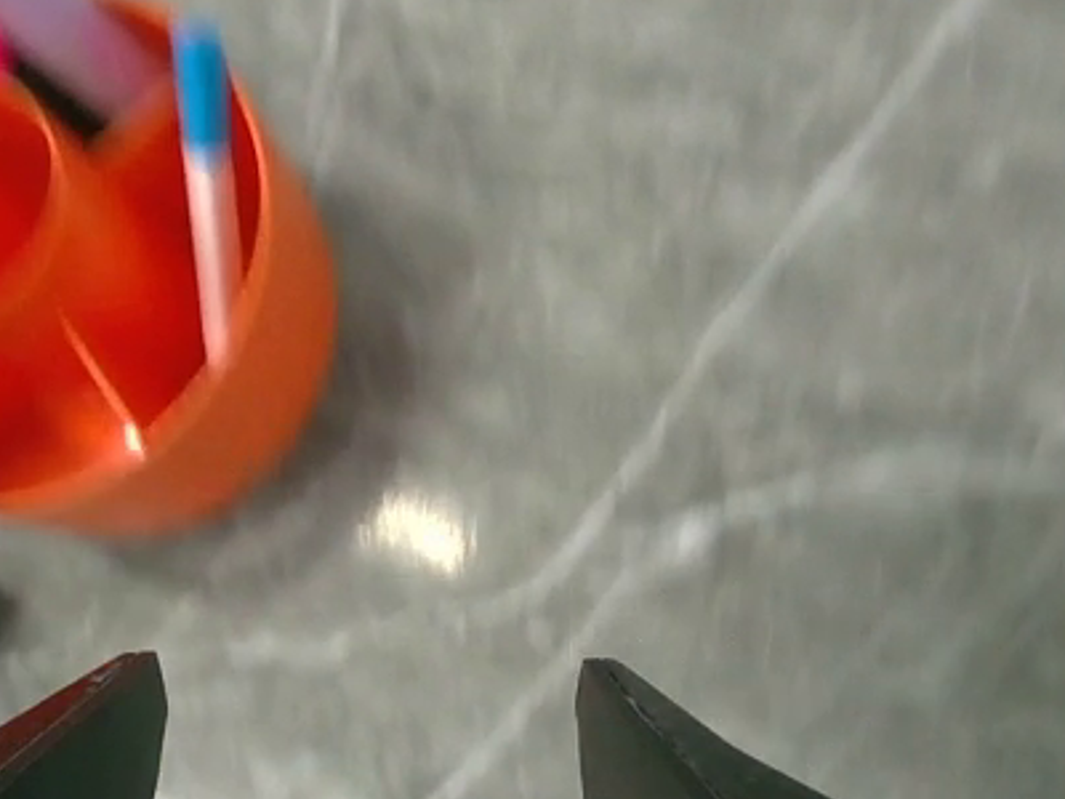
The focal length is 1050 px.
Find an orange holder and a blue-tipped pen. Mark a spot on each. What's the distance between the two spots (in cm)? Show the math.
Orange holder: pixel (248, 374), depth ≈ 27.5 cm
Blue-tipped pen: pixel (211, 185), depth ≈ 27.5 cm
Offset across the image ≈ 5.1 cm
Depth offset = 27.5 - 27.5 = 0.0 cm
Total distance = √(offset across the image² + depth offset²) = √(5.1² + 0.0²) = 5.1 cm
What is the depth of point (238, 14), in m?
0.378
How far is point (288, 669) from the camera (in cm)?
34.7
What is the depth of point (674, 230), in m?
0.335
